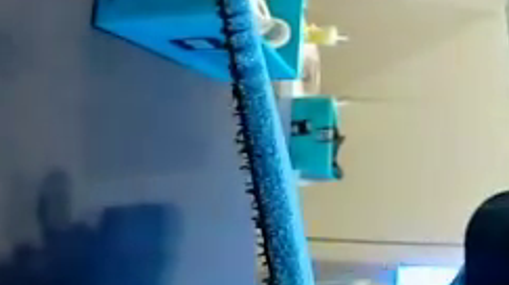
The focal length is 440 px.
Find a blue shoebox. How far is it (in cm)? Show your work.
Location: (313, 137)
Endpoints: (316, 97), (316, 179)
Size in pixels = 179 - 97 = 82 px
Physical size ≈ 32.9 cm
Depth = focal length × physical size / size in pixels = 440 × 32.9 / 82 = 176.5 cm
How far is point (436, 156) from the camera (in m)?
2.385
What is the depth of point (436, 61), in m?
2.497
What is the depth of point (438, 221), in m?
2.318
